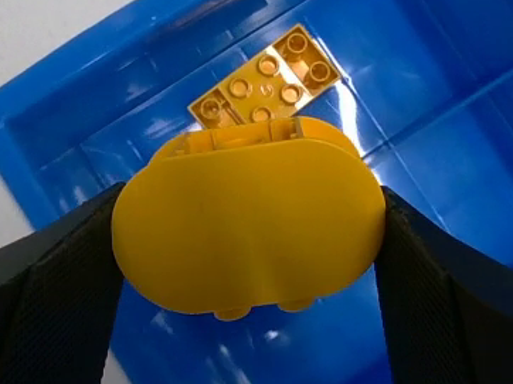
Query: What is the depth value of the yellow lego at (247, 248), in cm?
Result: About 12.4cm.
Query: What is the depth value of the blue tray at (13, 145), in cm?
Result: About 18.1cm.
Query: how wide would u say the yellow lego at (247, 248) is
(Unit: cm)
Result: About 6.2cm.
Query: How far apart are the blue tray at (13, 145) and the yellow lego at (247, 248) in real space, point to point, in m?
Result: About 0.101m.
